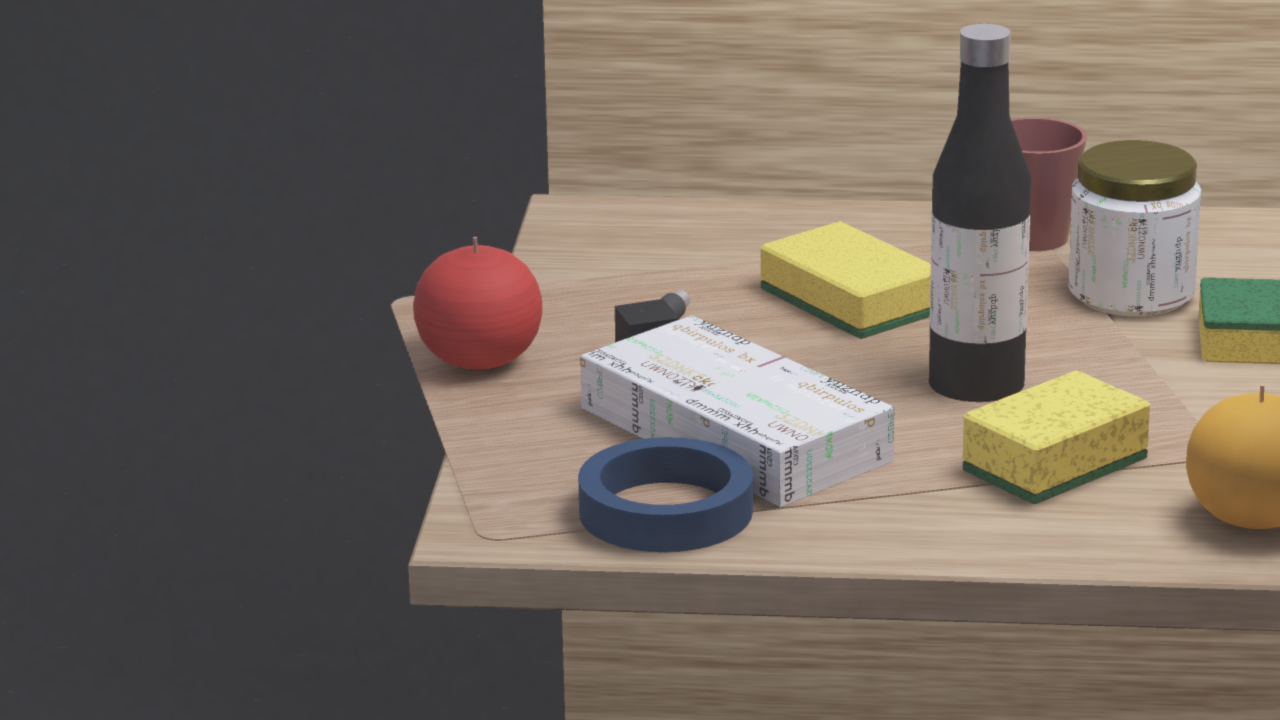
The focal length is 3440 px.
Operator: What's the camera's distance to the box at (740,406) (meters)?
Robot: 2.05
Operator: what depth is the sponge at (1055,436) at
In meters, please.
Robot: 2.00
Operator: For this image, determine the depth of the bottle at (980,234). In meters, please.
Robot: 2.08
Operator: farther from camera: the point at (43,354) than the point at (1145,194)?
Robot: Yes
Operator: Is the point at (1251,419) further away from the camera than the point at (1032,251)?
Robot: No
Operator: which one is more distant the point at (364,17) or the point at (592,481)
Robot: point at (364,17)
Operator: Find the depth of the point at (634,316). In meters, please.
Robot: 2.18
